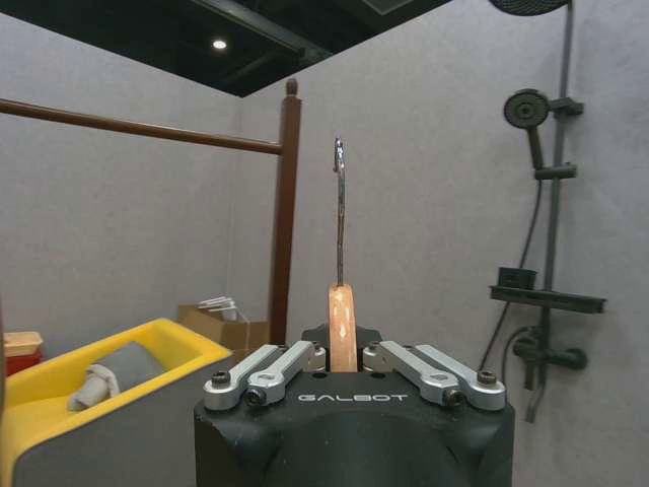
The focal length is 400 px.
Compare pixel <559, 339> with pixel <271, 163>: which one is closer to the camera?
Pixel <559, 339>, it seems.
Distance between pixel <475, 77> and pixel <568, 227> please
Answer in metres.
Roughly 0.64 m in a straight line.
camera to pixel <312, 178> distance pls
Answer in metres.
Its depth is about 2.12 m.
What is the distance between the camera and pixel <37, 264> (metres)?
It's about 2.04 m away.
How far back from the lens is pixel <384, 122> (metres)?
About 1.76 m.
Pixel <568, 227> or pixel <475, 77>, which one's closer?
Going with pixel <568, 227>.
